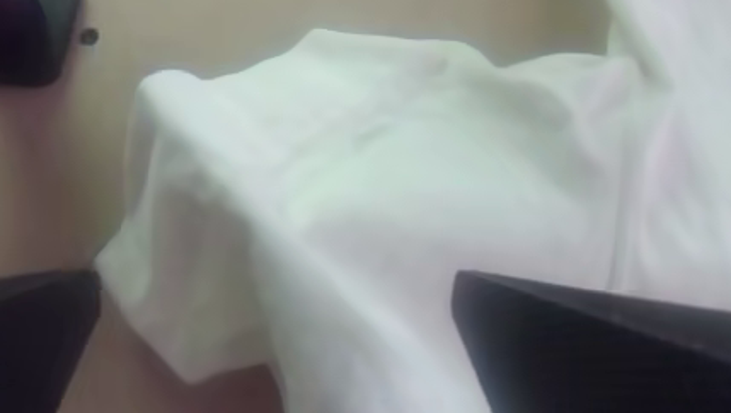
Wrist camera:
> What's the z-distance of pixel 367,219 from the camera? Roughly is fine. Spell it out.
Fourteen centimetres
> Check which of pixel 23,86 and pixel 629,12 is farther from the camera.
Pixel 629,12
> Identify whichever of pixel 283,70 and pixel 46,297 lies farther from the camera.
Pixel 283,70
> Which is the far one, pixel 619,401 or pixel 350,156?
Pixel 350,156
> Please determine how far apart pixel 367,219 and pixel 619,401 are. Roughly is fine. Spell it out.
Eight centimetres
